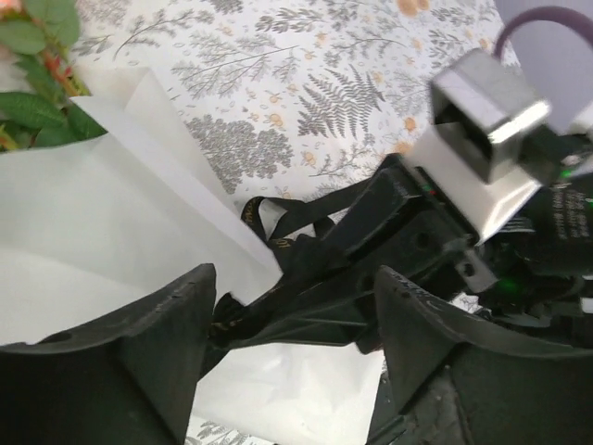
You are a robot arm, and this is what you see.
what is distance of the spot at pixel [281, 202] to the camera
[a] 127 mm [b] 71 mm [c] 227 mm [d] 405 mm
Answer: d
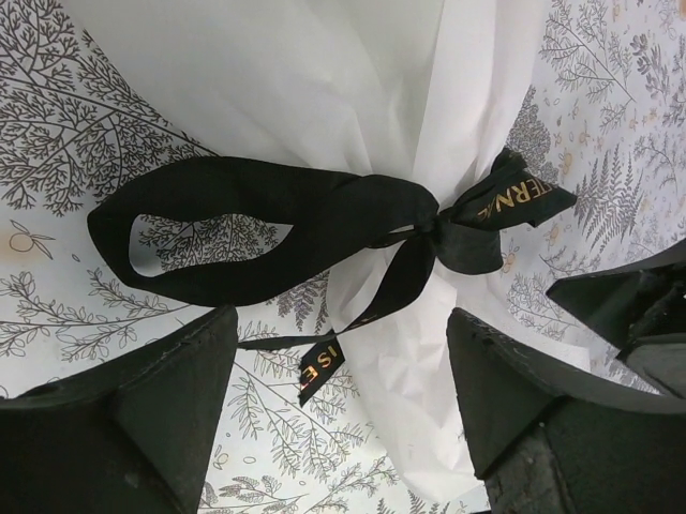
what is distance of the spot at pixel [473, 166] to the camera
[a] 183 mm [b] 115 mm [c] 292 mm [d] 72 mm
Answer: a
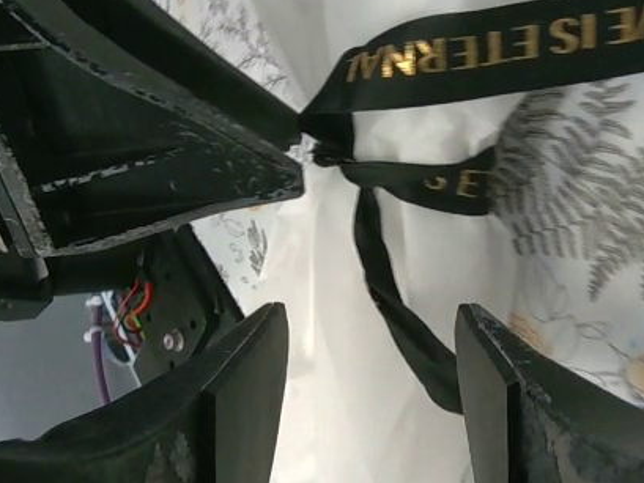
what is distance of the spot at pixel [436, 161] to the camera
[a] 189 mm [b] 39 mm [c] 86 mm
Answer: a
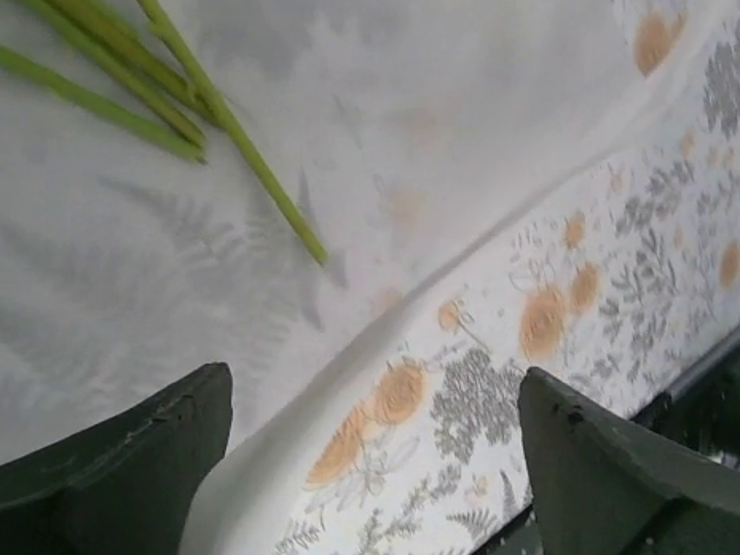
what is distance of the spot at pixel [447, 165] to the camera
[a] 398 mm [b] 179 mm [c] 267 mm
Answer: c
